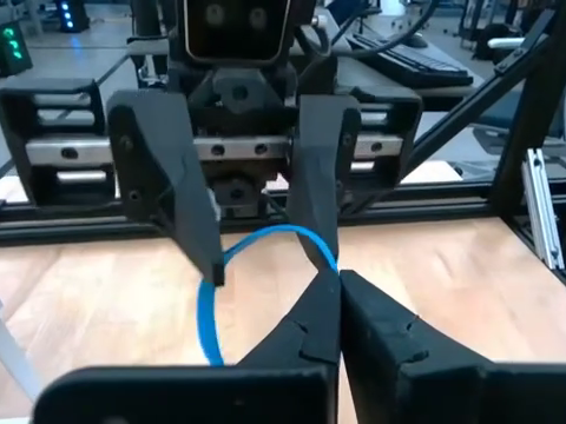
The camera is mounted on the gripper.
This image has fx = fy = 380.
Which is at a greater distance from the camera, the spot at (x=430, y=207) or the spot at (x=434, y=276)?
spot at (x=430, y=207)

Which is at a greater distance from the camera, the spot at (x=26, y=111) or the spot at (x=554, y=193)?
spot at (x=554, y=193)

Which is at a greater distance from the camera, the spot at (x=78, y=330) or the spot at (x=429, y=220)?
spot at (x=429, y=220)

